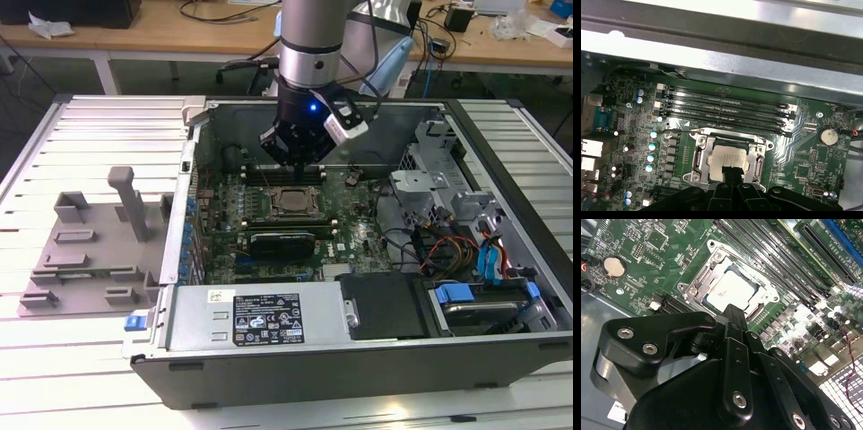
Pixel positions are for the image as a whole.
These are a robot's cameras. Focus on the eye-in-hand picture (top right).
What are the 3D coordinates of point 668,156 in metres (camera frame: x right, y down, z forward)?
(-0.064, 0.058, 0.208)

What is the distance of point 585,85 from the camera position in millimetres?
152

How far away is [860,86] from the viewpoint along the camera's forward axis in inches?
2.39

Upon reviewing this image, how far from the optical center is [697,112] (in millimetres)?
212

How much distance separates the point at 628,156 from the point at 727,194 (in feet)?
0.55

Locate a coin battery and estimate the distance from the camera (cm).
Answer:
(828,137), 20.6 cm

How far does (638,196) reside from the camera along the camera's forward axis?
218 millimetres

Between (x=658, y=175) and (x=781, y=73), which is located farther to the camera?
(x=658, y=175)

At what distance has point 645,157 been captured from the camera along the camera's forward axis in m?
0.22

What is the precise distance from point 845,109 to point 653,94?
23.5 cm

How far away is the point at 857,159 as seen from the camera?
0.23 metres

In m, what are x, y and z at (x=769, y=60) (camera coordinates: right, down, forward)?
(0.016, -0.016, 0.060)

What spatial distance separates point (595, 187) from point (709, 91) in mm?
176

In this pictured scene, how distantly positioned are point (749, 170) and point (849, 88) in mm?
169

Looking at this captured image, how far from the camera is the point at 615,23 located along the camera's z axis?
2.33 inches

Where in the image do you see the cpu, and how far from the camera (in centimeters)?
(729, 157), 20.7 centimeters

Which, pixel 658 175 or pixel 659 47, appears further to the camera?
pixel 658 175

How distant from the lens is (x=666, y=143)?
0.21 meters

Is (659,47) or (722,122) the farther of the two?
(722,122)
